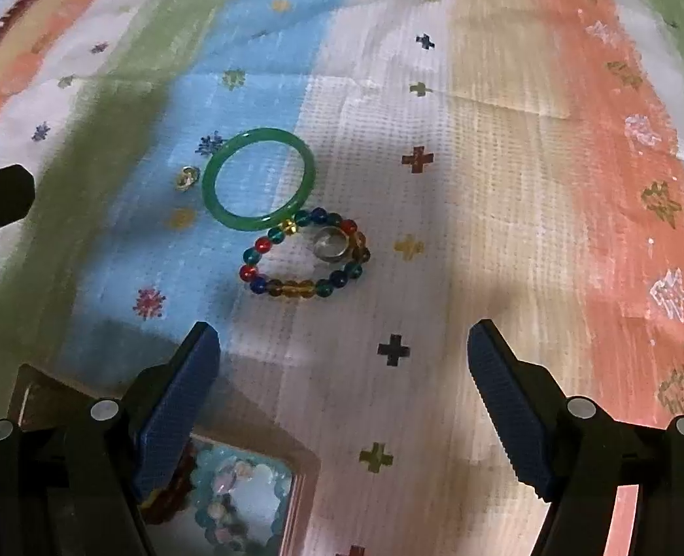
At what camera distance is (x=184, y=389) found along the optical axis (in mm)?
92

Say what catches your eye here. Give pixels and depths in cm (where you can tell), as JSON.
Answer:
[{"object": "coloured bead bracelet", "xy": [299, 289]}, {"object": "box", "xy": [288, 523], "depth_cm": 17.0}, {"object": "pale blue bracelet", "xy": [237, 505]}, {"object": "metal ring", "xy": [330, 244]}, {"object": "bangle", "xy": [221, 207]}]

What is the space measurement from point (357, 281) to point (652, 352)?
0.622 ft

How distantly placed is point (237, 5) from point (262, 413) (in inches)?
13.83

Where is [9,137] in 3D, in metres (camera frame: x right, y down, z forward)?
(-0.327, -0.123, 0.274)

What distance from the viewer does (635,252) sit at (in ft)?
0.70

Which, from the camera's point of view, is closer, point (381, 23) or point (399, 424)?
point (399, 424)

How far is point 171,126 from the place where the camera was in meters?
0.26

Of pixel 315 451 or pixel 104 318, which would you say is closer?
pixel 315 451

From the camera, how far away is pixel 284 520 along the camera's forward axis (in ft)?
0.57

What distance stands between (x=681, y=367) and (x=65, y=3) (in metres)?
0.76

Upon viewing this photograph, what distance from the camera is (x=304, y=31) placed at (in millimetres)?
285

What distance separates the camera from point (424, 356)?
0.660ft

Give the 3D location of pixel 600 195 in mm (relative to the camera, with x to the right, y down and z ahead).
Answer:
(173, -50, 225)

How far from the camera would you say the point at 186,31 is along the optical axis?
11.93 inches

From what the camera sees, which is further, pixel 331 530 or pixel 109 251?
pixel 109 251

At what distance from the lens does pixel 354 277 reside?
8.55 inches

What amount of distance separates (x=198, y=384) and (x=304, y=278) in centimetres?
12.3
